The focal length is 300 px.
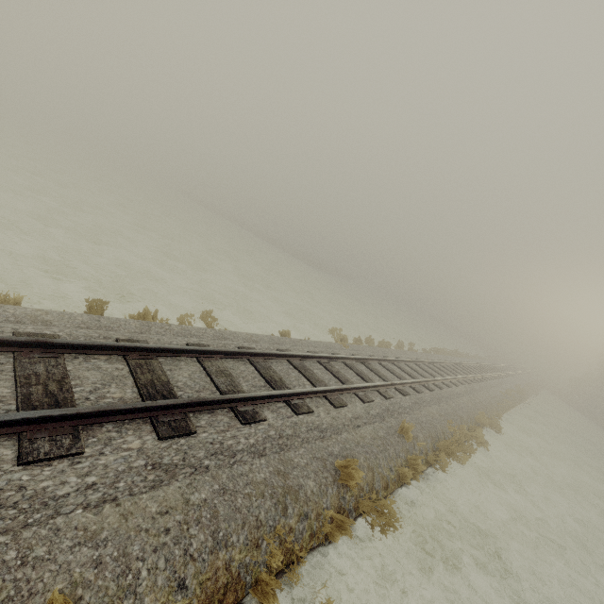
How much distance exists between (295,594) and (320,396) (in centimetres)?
374

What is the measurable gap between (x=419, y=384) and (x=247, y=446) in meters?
9.63

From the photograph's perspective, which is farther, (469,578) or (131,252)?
(131,252)

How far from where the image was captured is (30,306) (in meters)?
7.54

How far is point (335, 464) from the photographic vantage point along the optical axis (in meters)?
5.55

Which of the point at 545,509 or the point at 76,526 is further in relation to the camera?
the point at 545,509

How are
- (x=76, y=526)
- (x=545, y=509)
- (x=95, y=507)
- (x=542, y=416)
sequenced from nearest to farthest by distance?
(x=76, y=526) < (x=95, y=507) < (x=545, y=509) < (x=542, y=416)

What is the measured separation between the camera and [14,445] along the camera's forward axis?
316 centimetres

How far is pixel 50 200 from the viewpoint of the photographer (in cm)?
1648

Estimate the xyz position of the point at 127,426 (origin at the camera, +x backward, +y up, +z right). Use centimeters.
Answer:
(-405, -166, -234)

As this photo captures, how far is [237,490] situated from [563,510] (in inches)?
507

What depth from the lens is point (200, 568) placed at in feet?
10.6

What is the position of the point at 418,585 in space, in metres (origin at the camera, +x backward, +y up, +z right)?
(-5.35, -5.03, 2.07)

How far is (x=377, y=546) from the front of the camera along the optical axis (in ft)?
18.8

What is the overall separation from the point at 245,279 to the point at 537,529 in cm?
1768

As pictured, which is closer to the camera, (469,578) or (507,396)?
(469,578)

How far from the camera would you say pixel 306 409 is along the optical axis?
21.3 ft

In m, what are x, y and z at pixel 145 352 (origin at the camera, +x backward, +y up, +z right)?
(-5.60, -0.94, -2.90)

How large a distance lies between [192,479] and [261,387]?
8.95 ft

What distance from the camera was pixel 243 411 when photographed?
213 inches

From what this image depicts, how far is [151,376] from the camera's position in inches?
201

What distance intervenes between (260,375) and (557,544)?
9.69m

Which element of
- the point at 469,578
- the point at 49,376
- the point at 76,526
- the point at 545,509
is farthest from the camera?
the point at 545,509
